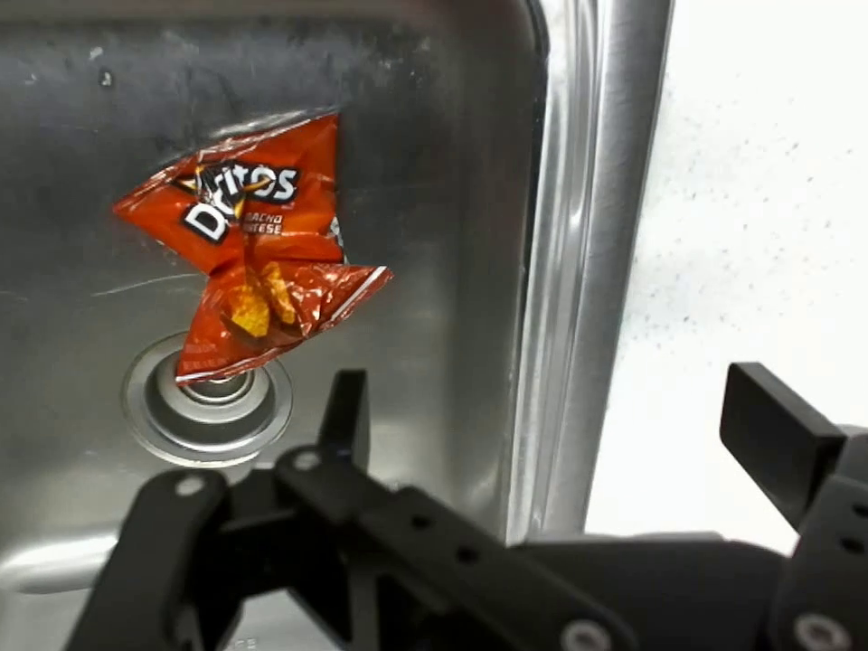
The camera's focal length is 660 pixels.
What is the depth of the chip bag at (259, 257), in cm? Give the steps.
Real span ≈ 12.2 cm
Endpoints: (218, 142), (292, 347)
Span in the image = √((292 - 218)² + (347 - 142)²) = 218 px
Depth = focal length · real span / span in the image = 660 · 12.2 / 218 = 36.9 cm
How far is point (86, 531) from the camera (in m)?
0.49
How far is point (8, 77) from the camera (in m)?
0.34
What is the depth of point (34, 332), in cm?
41.3
